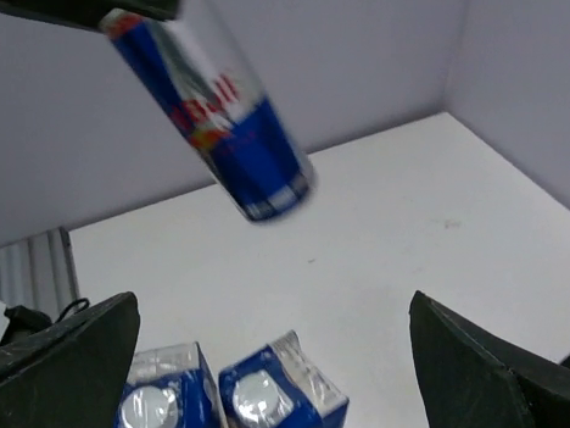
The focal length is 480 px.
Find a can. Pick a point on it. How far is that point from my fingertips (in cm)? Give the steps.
Where the fingertips would meet: at (270, 306), depth ≈ 14.9 cm
Can: at (188, 60), depth ≈ 22.3 cm
Ahead = object depth - fingertip depth = 22.3 - 14.9 = 7.4 cm
Right of the fingertips ≈ -4.1 cm
Down from the fingertips ≈ -10.6 cm
Total distance = √(ahead² + right² + down²) = √(7.4² + (-4.1)² + (-10.6)²) = 13.6 cm
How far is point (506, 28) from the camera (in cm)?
71.9
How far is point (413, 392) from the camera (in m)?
0.535
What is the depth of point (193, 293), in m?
0.645
